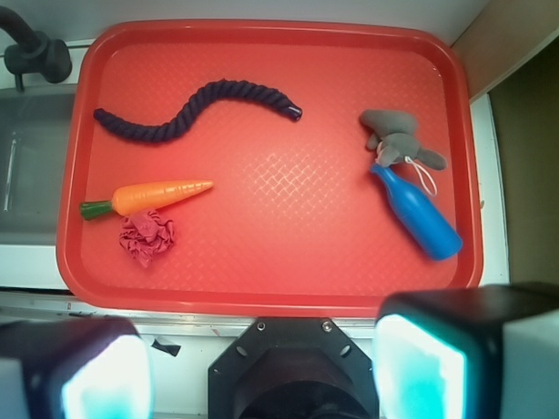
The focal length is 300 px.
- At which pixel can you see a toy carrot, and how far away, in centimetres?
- [151, 197], 26.8 centimeters
